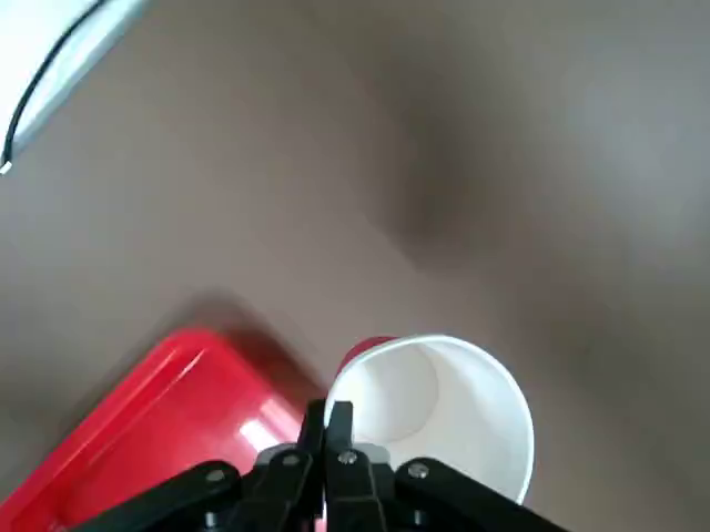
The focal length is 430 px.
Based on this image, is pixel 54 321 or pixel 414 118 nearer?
pixel 414 118

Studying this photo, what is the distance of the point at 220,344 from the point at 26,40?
269 mm

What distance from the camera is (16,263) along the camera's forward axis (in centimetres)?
34.1

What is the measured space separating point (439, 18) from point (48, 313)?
0.378 meters

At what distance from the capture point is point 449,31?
0.994 ft

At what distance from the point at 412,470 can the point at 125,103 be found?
0.336m

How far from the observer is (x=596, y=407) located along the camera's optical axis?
328mm

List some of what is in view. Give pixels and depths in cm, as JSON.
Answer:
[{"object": "red cup", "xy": [437, 409], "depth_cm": 19.7}]

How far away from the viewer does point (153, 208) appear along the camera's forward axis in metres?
0.330

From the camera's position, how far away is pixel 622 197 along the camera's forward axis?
30.9 centimetres

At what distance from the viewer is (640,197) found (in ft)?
1.011

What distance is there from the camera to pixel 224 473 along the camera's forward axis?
4.06 inches

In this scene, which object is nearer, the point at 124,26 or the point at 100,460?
the point at 124,26

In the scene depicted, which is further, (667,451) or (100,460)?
(100,460)

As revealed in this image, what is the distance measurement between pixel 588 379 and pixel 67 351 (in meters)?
0.414

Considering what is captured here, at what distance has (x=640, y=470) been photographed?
1.088ft

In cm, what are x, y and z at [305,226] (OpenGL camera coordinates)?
(-3.8, 3.1, -32.4)

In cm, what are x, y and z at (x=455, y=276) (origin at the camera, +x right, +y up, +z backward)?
(7.4, -0.6, -32.2)
